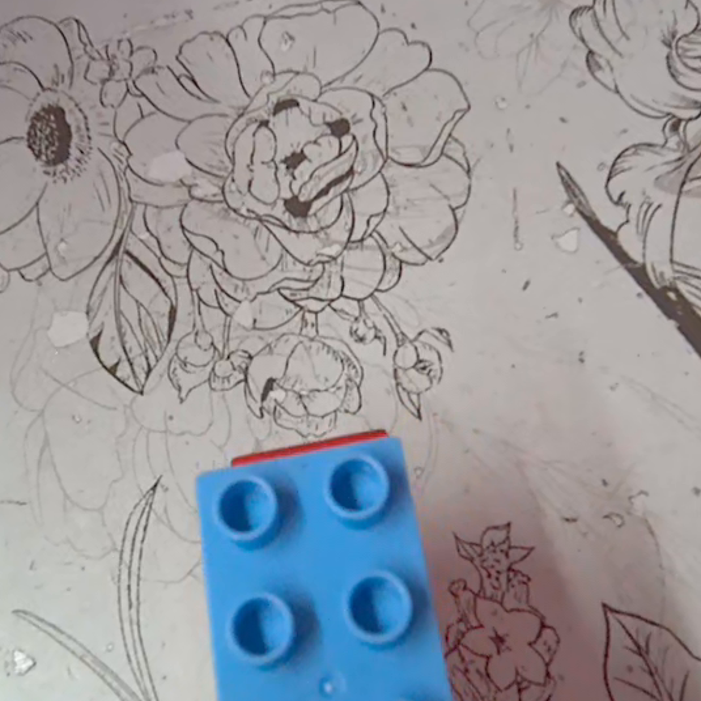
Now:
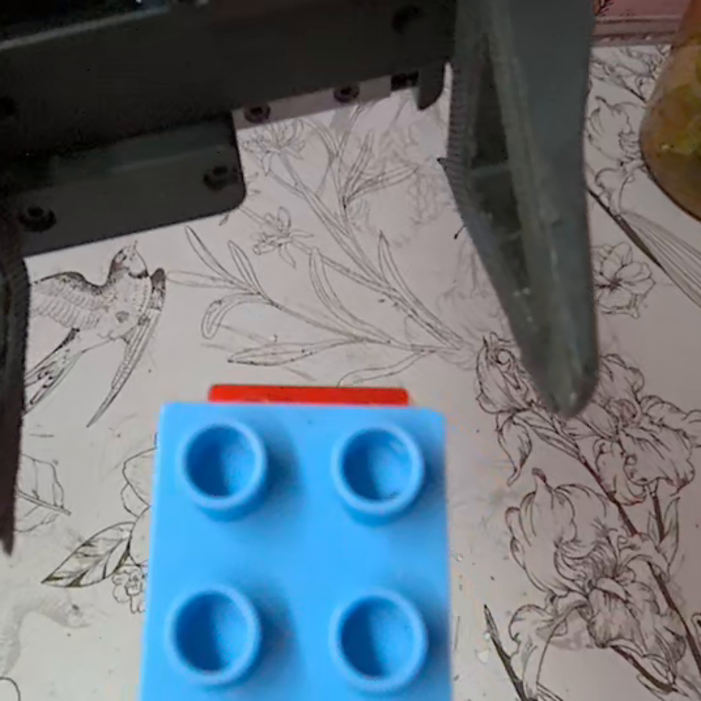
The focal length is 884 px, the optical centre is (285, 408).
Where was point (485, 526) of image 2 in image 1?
[538, 46]
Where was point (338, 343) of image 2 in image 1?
out of view
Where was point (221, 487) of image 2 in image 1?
moved
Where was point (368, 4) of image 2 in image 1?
out of view
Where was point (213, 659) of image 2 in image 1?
moved
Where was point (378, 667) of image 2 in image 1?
moved
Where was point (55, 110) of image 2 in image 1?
out of view
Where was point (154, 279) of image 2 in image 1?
out of view
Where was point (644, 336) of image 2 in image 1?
out of view
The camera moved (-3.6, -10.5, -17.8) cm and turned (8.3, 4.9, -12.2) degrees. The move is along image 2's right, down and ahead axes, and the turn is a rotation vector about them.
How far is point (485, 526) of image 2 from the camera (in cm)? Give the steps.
Same point in image 1: (538, 46)
Lens distortion: small, but non-square pixels can throw off triangulation
Estimated depth ≈ 46.5 cm
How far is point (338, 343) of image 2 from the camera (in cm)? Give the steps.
Same point in image 1: out of view, so can't triangulate
Estimated depth ≈ 51.8 cm
